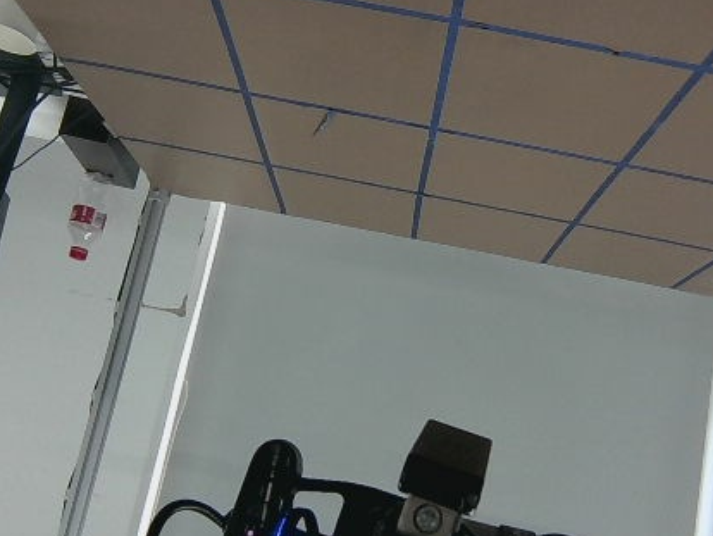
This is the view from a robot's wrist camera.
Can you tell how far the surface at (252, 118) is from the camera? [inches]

approx. 43.0 inches

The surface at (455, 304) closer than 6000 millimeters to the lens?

yes

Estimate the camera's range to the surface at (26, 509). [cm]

approx. 240.1 centimeters

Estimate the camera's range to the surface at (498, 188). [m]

approx. 1.150 meters

